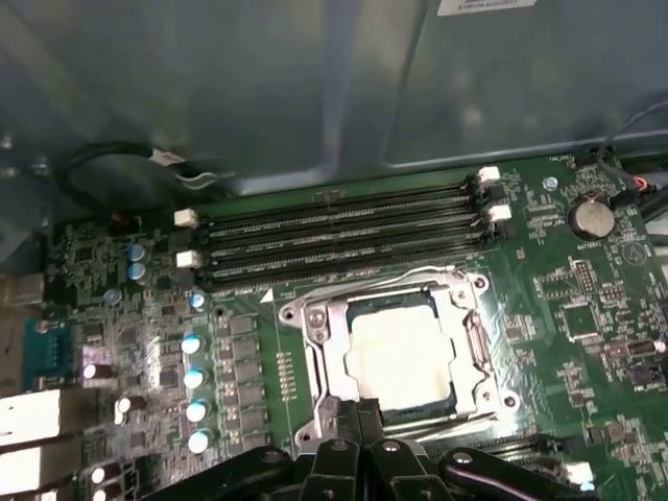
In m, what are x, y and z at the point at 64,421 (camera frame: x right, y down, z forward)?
(-0.105, 0.065, 0.160)

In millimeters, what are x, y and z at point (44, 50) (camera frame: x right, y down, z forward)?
(-81, -57, 114)

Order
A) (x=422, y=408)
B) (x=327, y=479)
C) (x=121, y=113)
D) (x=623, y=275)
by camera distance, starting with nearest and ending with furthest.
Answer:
(x=327, y=479) < (x=121, y=113) < (x=422, y=408) < (x=623, y=275)

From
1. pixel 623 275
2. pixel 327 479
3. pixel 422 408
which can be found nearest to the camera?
pixel 327 479

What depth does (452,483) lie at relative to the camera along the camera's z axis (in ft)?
0.340

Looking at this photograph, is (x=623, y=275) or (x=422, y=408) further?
(x=623, y=275)

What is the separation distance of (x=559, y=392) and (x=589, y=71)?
0.460ft

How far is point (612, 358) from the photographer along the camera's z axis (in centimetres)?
19.7

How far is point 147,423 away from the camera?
0.184 meters

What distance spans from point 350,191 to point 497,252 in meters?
0.081

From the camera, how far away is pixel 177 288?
0.657ft

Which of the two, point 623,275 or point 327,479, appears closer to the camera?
point 327,479

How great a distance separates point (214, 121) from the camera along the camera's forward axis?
15.8 cm

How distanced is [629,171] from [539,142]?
7.4cm

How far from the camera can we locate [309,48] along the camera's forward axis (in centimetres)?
12.8

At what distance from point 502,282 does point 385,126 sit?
0.097 m

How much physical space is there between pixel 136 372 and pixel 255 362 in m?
0.056

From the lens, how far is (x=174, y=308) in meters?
0.197

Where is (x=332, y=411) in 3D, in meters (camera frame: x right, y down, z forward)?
(0.000, 0.069, 0.183)

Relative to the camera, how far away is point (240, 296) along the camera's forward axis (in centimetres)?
20.0

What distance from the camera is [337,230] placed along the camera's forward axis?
20.7 centimetres

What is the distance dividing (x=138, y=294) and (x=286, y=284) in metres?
0.072

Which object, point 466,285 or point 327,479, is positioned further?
point 466,285
